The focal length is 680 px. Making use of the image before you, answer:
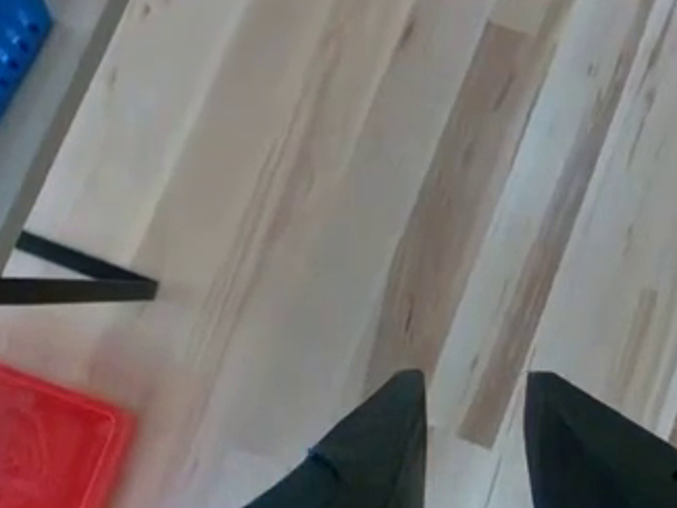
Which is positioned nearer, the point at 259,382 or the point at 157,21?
the point at 259,382

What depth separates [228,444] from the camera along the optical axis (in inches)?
14.59

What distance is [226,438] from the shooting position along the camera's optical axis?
14.62 inches

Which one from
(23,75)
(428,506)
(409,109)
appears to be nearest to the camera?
(23,75)

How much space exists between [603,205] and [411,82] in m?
0.131

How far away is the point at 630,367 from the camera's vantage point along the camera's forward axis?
35.2cm

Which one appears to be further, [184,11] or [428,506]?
[184,11]

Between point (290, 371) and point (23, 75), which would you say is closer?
point (23, 75)

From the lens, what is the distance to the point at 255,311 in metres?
0.381

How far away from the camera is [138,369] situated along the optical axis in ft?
1.257

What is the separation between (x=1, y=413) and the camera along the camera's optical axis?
0.386 m

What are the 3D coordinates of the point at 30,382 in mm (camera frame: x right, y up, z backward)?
(-165, -70, -385)

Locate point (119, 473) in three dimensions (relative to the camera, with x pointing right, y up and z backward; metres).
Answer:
(-0.116, -0.119, -0.375)

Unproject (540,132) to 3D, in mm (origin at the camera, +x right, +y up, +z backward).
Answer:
(117, 70, -380)

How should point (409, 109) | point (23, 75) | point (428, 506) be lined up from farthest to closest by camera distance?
point (409, 109), point (428, 506), point (23, 75)

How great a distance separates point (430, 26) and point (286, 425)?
0.243 metres

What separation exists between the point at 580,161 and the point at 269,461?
24.1cm

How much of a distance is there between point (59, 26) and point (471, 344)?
0.241 meters

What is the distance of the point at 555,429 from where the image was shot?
8.5 cm

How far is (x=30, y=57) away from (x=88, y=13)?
26 mm

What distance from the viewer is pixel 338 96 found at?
0.397 m

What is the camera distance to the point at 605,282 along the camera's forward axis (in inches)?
14.22

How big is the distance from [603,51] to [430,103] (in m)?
0.107
